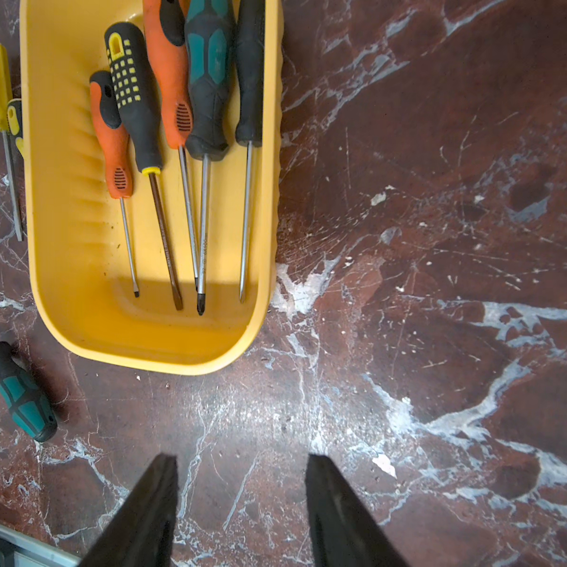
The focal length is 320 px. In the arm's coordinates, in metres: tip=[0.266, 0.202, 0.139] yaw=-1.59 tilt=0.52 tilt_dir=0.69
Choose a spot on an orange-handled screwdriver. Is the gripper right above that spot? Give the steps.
Orange-handled screwdriver: at (107, 119)
Going straight down, the gripper lands at: (309, 349)
Offset right in the image ≈ -0.143 m
Offset up in the image ≈ 0.151 m
Image right, in the arm's axes = (cos(yaw), sin(yaw)) = (cos(-1.59), sin(-1.59)) = (-0.019, -1.000)
Image up, in the arm's axes = (-sin(yaw), cos(yaw)) = (1.000, -0.019)
Move = offset right × image right + offset up × image up = -0.143 × (-0.019, -1.000) + 0.151 × (1.000, -0.019) = (0.154, 0.140) m
Target = tip + move = (0.266, 0.202) + (0.154, 0.140) = (0.420, 0.342) m
Length of the move = √(0.154² + 0.140²) = 0.208 m
Lined up (within 0.02 m)? 0.208 ≥ 0.02, so no
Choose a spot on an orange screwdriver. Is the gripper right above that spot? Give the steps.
Orange screwdriver: at (167, 44)
Going straight down, the gripper lands at: (309, 349)
Offset right in the image ≈ -0.089 m
Offset up in the image ≈ 0.185 m
Image right, in the arm's axes = (cos(yaw), sin(yaw)) = (cos(-1.59), sin(-1.59)) = (-0.019, -1.000)
Image up, in the arm's axes = (-sin(yaw), cos(yaw)) = (1.000, -0.019)
Move = offset right × image right + offset up × image up = -0.089 × (-0.019, -1.000) + 0.185 × (1.000, -0.019) = (0.187, 0.085) m
Target = tip + move = (0.266, 0.202) + (0.187, 0.085) = (0.453, 0.287) m
Length of the move = √(0.187² + 0.085²) = 0.205 m
Lined up (within 0.02 m)? 0.205 ≥ 0.02, so no
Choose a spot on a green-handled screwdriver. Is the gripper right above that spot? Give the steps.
Green-handled screwdriver: at (31, 412)
Going straight down, the gripper lands at: (309, 349)
Offset right in the image ≈ -0.240 m
Offset up in the image ≈ -0.071 m
Image right, in the arm's axes = (cos(yaw), sin(yaw)) = (cos(-1.59), sin(-1.59)) = (-0.019, -1.000)
Image up, in the arm's axes = (-sin(yaw), cos(yaw)) = (1.000, -0.019)
Move = offset right × image right + offset up × image up = -0.240 × (-0.019, -1.000) + (-0.071) × (1.000, -0.019) = (-0.066, 0.241) m
Target = tip + move = (0.266, 0.202) + (-0.066, 0.241) = (0.200, 0.443) m
Length of the move = √((-0.066)² + 0.241²) = 0.250 m
Lined up (within 0.02 m)? 0.250 ≥ 0.02, so no
